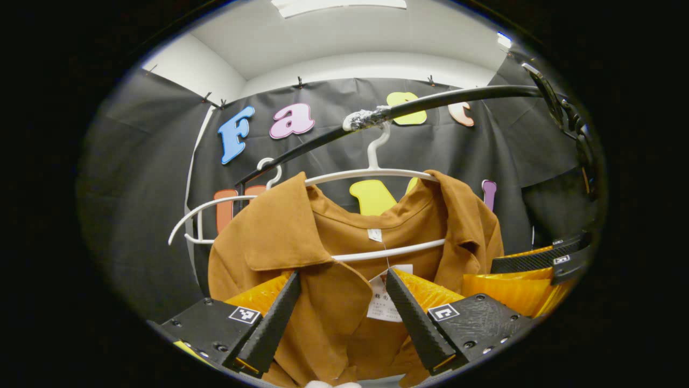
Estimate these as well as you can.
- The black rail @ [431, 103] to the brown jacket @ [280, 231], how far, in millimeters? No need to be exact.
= 208
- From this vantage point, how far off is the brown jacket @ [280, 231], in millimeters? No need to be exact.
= 138
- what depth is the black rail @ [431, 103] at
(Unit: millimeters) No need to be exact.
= 139
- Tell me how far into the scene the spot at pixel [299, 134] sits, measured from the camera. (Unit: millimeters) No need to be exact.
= 683
